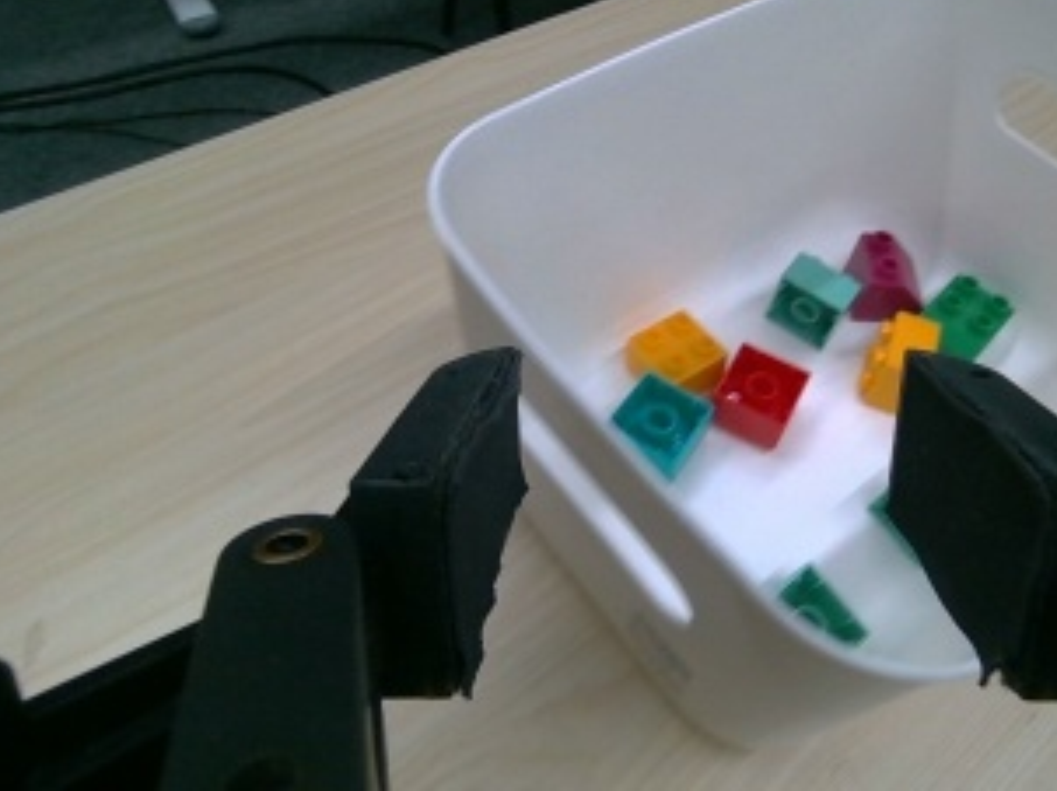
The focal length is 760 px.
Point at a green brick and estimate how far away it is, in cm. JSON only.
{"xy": [967, 313], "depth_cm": 34.8}
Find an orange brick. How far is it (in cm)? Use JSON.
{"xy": [680, 351], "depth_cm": 32.4}
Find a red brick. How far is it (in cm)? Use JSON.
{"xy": [761, 393], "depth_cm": 31.9}
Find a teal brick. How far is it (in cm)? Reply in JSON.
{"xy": [663, 425], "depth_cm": 30.5}
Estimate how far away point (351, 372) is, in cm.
33.2
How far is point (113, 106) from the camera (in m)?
1.32
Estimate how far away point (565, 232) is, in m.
0.26
